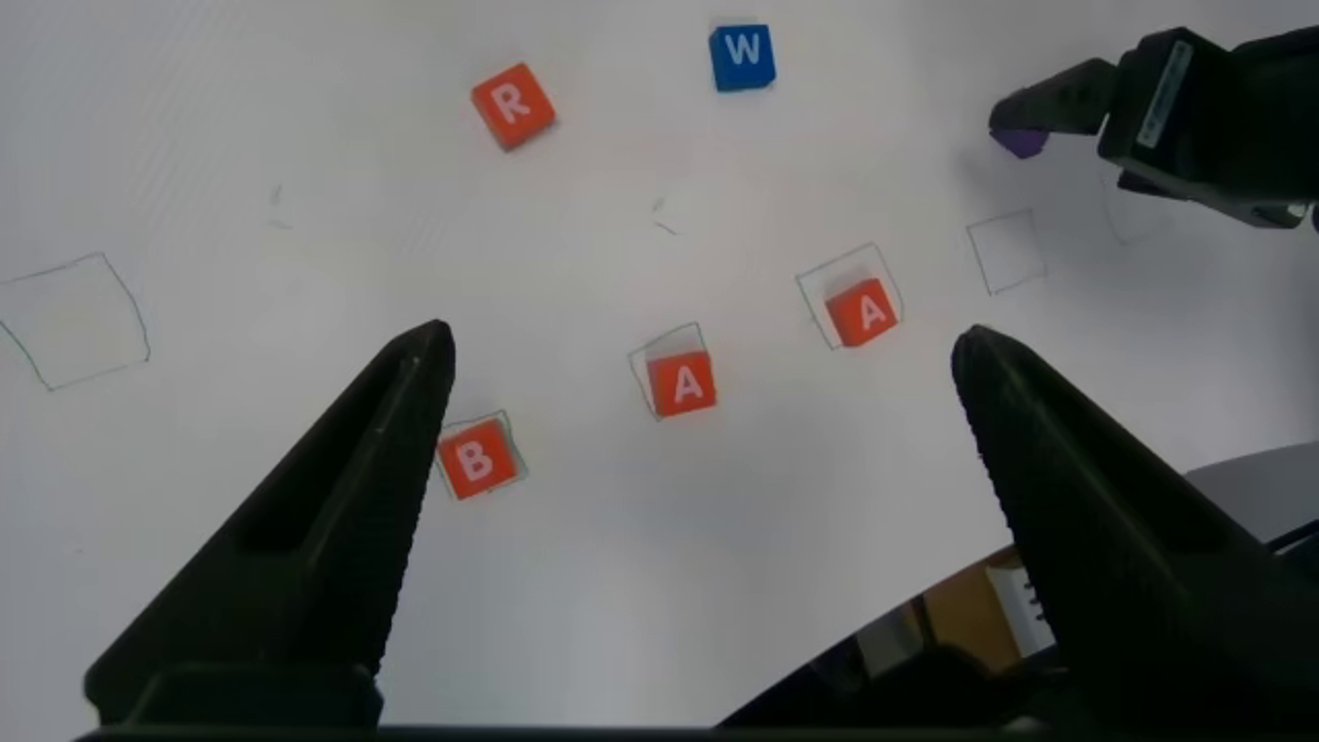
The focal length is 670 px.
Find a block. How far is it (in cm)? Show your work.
Position in the image: (510, 99)
Opposite edges: (496, 76), (531, 135)
Apparent size = sqrt((531 - 496)^2 + (135 - 76)^2) = 69 px
Actual size: about 3.1 cm
Distance = focal length * actual size / apparent size = 670 * 3.1 / 69 = 30.1 cm
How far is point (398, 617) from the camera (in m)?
0.320
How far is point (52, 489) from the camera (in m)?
0.283
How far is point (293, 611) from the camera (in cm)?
6.8
